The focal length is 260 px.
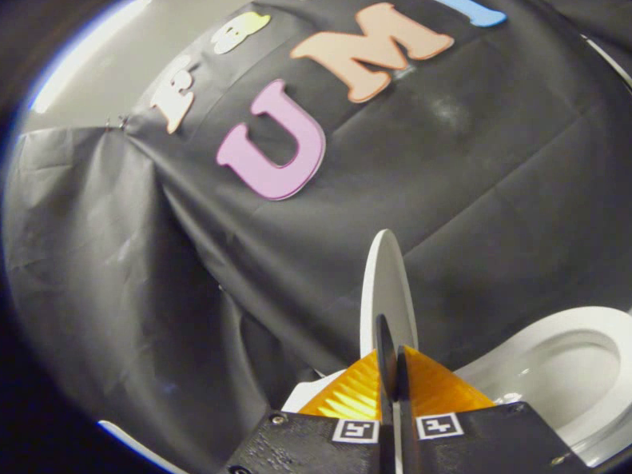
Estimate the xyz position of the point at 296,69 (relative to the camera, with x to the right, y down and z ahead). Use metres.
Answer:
(-0.098, -0.511, 0.561)

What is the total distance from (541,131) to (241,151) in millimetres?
752

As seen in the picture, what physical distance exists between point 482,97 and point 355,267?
534mm

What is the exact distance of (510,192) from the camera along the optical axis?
407mm

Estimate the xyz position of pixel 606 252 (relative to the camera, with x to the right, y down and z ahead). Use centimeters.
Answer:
(68.4, 5.2, 31.2)

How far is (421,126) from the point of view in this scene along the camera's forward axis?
46.2 centimetres

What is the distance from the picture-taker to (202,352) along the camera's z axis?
0.47 meters

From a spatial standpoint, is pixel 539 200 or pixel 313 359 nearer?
pixel 539 200

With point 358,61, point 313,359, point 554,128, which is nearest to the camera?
point 554,128

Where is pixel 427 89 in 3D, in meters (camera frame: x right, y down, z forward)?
(0.216, -0.379, 0.439)

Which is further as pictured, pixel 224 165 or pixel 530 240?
pixel 224 165

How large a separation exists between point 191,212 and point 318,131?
0.47m

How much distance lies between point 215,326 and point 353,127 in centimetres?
61.1

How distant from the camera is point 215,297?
2.040 ft

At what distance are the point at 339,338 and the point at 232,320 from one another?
0.28 meters

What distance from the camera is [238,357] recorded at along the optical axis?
506mm

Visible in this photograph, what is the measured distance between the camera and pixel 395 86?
46.5 cm

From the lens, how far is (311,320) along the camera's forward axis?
0.63 m

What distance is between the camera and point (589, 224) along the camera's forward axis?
32.9cm

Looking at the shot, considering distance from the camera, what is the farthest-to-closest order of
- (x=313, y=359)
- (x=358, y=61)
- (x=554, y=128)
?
(x=313, y=359) > (x=358, y=61) > (x=554, y=128)

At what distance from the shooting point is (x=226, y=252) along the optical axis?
692 mm

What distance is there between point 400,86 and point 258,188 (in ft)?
1.46
